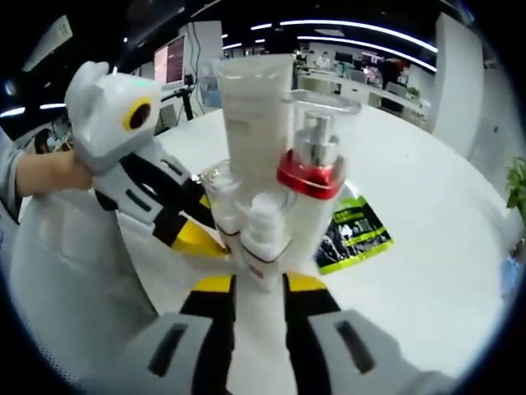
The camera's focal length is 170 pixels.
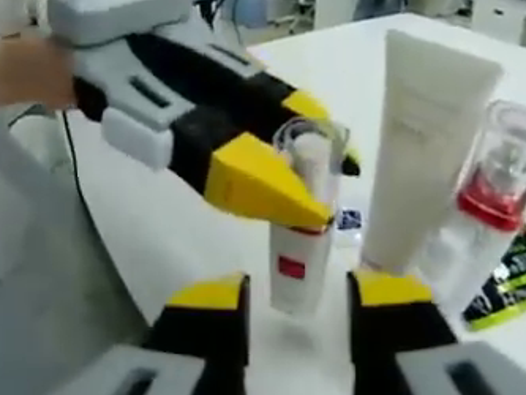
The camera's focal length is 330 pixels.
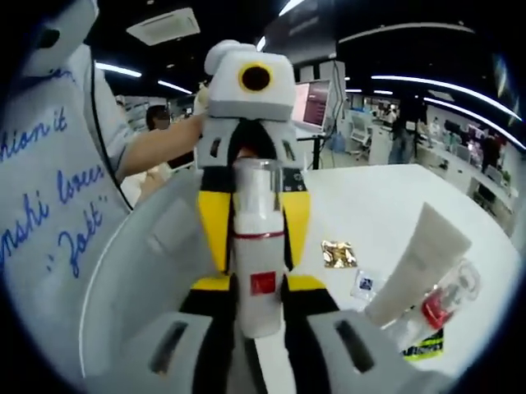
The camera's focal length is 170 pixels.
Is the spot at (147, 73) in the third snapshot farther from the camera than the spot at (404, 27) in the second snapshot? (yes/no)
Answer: yes
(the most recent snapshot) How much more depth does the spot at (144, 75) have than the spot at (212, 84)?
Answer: 2819 mm
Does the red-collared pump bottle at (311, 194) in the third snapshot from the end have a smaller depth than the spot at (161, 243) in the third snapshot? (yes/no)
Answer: yes
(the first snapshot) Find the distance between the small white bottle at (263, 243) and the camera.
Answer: 96 mm
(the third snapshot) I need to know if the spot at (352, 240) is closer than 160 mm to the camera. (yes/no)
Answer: no
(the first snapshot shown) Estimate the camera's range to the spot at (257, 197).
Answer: 90 mm
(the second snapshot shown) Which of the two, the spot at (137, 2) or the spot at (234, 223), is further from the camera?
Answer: the spot at (234, 223)
